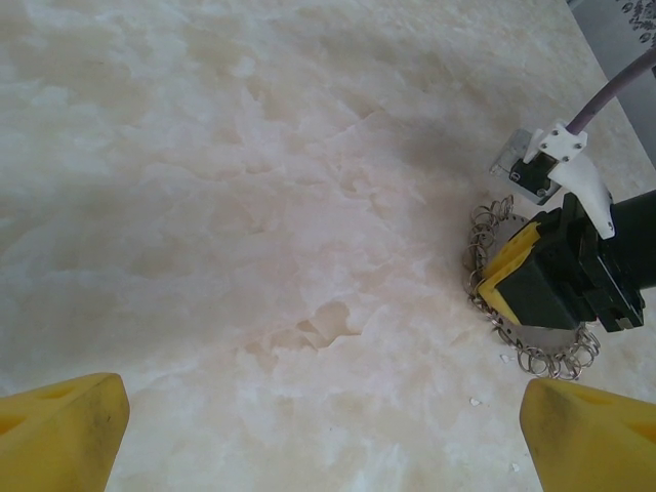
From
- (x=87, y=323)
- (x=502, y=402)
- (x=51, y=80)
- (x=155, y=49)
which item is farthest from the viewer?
(x=502, y=402)

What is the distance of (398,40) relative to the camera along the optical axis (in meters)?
0.410

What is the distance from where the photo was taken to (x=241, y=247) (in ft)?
0.844

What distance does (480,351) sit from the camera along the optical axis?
31.4 cm

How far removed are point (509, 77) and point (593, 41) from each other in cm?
34.5

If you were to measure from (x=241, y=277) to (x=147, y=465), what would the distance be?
0.111 meters

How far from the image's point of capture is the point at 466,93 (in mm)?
430

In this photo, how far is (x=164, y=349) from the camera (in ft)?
0.713

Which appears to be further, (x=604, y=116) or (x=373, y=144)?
(x=604, y=116)

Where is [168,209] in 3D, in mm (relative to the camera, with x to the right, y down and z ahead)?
(-93, -24, 245)

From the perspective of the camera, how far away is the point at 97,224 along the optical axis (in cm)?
22.4

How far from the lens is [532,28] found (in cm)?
56.1

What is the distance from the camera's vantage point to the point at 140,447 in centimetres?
19.8

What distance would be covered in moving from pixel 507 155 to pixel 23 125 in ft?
0.931

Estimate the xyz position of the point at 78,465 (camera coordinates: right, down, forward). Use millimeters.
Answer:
(-47, 42, 78)

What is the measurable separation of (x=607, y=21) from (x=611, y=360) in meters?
0.596

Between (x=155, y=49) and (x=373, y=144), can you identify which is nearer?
(x=155, y=49)

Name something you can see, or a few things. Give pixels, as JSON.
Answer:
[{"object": "keyring", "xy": [492, 220]}]
